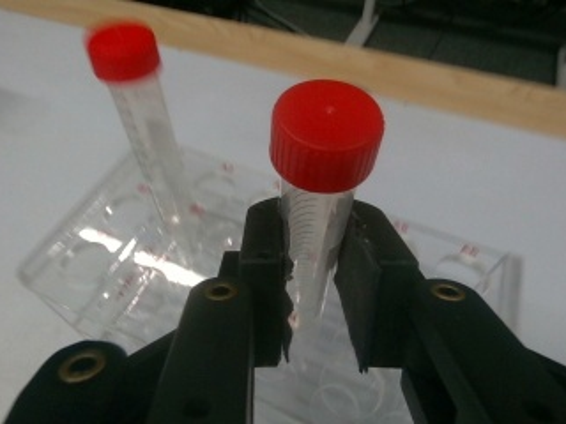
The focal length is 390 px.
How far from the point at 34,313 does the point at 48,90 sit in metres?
0.20

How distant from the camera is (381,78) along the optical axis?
0.35 meters

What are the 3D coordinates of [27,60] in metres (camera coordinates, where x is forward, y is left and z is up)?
(0.327, 0.223, 0.132)

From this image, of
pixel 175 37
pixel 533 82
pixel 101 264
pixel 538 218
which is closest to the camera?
pixel 101 264

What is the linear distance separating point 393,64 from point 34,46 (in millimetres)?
332

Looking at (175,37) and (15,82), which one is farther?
(175,37)

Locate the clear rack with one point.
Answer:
(107, 265)

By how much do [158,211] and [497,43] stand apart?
1768 millimetres

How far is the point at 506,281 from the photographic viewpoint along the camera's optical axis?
0.21 metres

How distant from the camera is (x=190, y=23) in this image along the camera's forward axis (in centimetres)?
40.9

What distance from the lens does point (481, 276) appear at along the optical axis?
209mm

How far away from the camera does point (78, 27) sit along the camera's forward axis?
36.2cm

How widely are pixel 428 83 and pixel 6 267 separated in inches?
13.73

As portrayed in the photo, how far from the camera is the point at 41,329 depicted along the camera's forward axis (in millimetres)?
187

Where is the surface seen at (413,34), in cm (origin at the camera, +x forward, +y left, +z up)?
(155.4, -52.3, 71.6)

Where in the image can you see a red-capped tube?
(322, 189)

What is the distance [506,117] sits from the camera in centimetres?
32.1

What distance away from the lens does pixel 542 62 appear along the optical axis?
143.7 centimetres

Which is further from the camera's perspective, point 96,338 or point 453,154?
point 453,154
